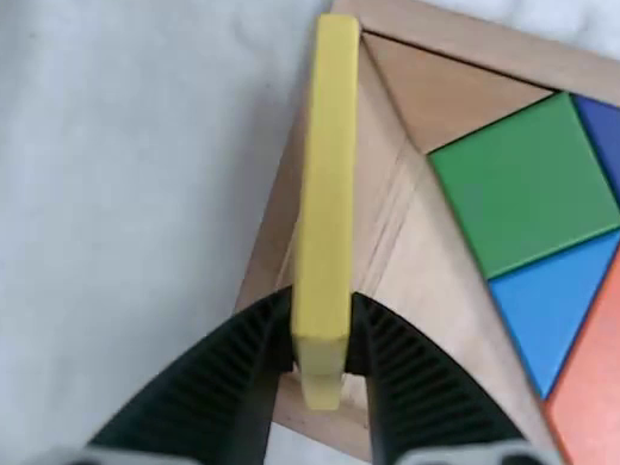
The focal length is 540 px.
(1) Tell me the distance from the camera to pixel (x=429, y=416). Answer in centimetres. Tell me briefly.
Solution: About 9.0 cm from the camera.
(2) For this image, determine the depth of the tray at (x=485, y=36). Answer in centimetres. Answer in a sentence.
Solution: I'd estimate 13.6 cm.
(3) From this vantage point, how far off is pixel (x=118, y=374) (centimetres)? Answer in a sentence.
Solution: I'd say 18.3 cm.
